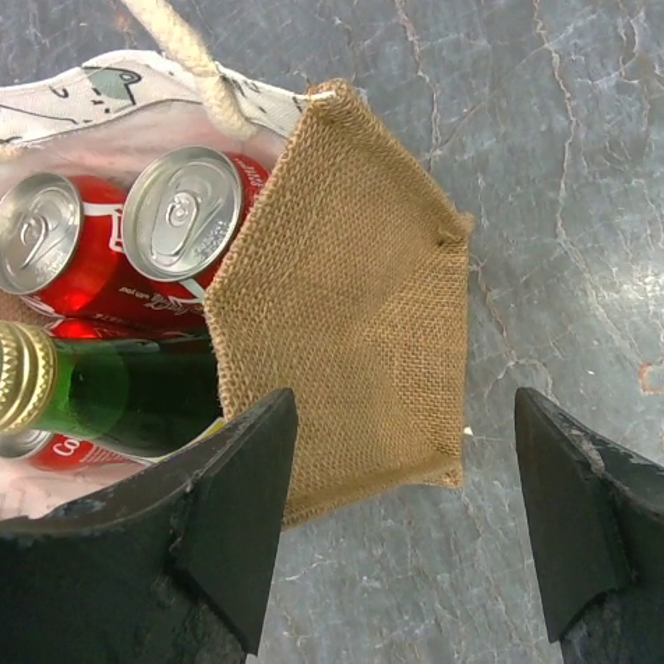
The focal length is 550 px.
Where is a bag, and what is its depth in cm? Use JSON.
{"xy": [336, 295], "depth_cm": 18.3}
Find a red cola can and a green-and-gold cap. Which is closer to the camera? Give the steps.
Red cola can: pixel (55, 251), depth ≈ 21.9 cm
Green-and-gold cap: pixel (4, 357), depth ≈ 12.5 cm
Comparison: 12.5 < 21.9
Closer to the camera: green-and-gold cap
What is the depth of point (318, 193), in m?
0.164
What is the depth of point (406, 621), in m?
0.273
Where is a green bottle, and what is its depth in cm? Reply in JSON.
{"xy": [138, 398], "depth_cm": 16.3}
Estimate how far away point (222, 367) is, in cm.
14.3
